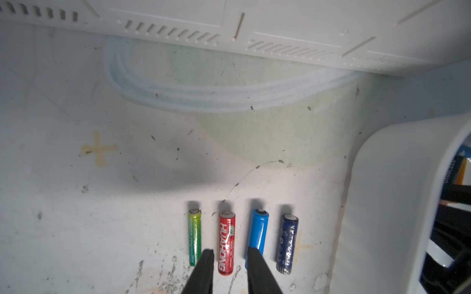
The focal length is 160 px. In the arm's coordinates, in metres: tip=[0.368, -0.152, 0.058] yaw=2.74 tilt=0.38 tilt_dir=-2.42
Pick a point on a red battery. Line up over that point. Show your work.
Red battery: pixel (226, 215)
Where the gripper would land: (223, 217)
Offset right in the picture ≈ 0.003 m
Offset up in the picture ≈ 0.001 m
Picture right, in the arm's axes = (cos(yaw), sin(yaw)) = (cos(2.74), sin(2.74)) = (-0.920, 0.391)
Picture up, in the arm's axes = (-sin(yaw), cos(yaw)) = (-0.391, -0.920)
Move = offset right · picture right + offset up · picture up = 0.003 · (-0.920, 0.391) + 0.001 · (-0.391, -0.920) = (-0.003, 0.000) m
New position = tip + move = (0.368, -0.152) + (-0.003, 0.000) = (0.365, -0.152) m
Length of the move = √((-0.003)² + 0.000²) = 0.003 m
Already lined up (within 0.02 m)? 0.003 < 0.02, so yes
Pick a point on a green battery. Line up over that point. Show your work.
Green battery: pixel (195, 212)
Where the gripper would land: (223, 217)
Offset right in the picture ≈ -0.021 m
Offset up in the picture ≈ 0.004 m
Picture right, in the arm's axes = (cos(yaw), sin(yaw)) = (cos(2.74), sin(2.74)) = (-0.920, 0.391)
Picture up, in the arm's axes = (-sin(yaw), cos(yaw)) = (-0.391, -0.920)
Move = offset right · picture right + offset up · picture up = -0.021 · (-0.920, 0.391) + 0.004 · (-0.391, -0.920) = (0.018, -0.012) m
New position = tip + move = (0.368, -0.152) + (0.018, -0.012) = (0.386, -0.164) m
Length of the move = √(0.018² + (-0.012)²) = 0.022 m
Already lined up (within 0.02 m)? 0.022 ≥ 0.02, so no
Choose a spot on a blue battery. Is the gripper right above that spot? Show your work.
Blue battery: pixel (285, 255)
Where the gripper would land: (223, 217)
Offset right in the picture ≈ 0.053 m
Offset up in the picture ≈ -0.036 m
Picture right, in the arm's axes = (cos(yaw), sin(yaw)) = (cos(2.74), sin(2.74)) = (-0.920, 0.391)
Picture up, in the arm's axes = (-sin(yaw), cos(yaw)) = (-0.391, -0.920)
Move = offset right · picture right + offset up · picture up = 0.053 · (-0.920, 0.391) + (-0.036) · (-0.391, -0.920) = (-0.035, 0.054) m
New position = tip + move = (0.368, -0.152) + (-0.035, 0.054) = (0.333, -0.098) m
Length of the move = √((-0.035)² + 0.054²) = 0.064 m
Lined up (within 0.02 m)? 0.064 ≥ 0.02, so no
